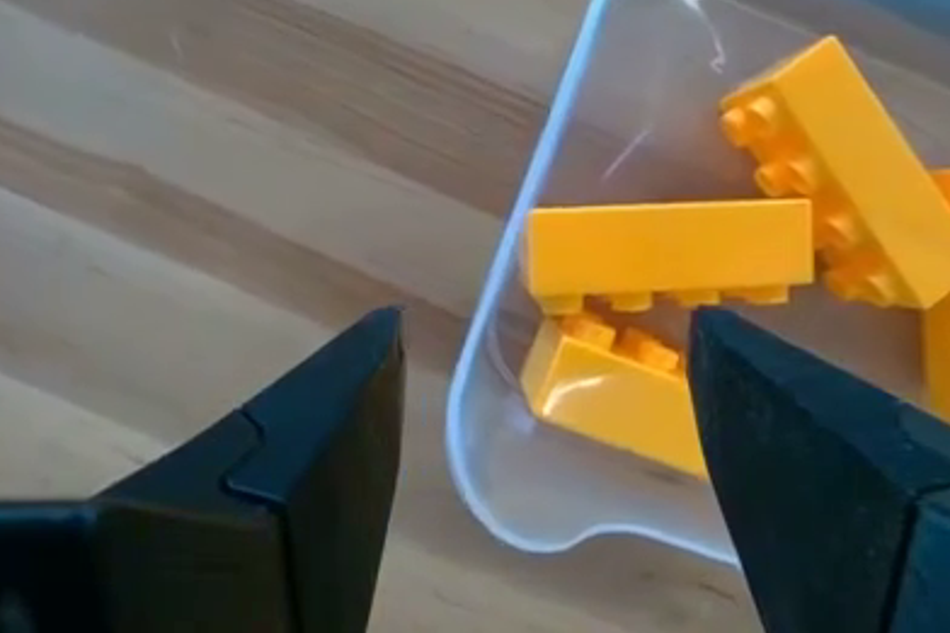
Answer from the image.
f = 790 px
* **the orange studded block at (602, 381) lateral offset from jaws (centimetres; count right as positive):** +1.7
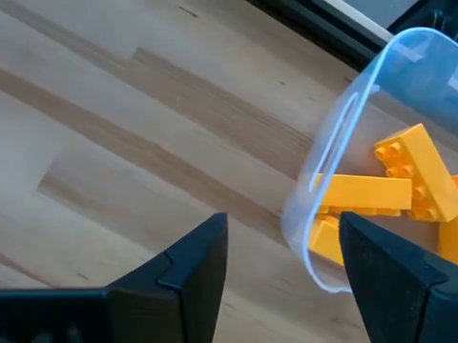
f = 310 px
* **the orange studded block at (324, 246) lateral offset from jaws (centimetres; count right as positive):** +2.9
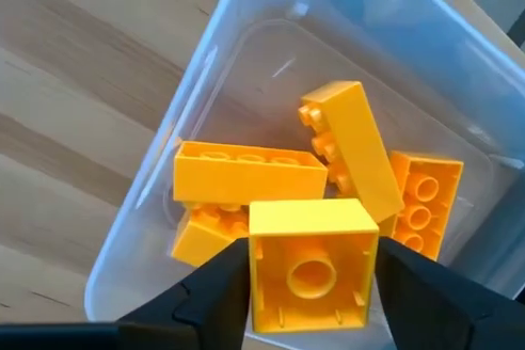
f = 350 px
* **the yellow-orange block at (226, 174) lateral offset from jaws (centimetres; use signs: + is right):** -3.4
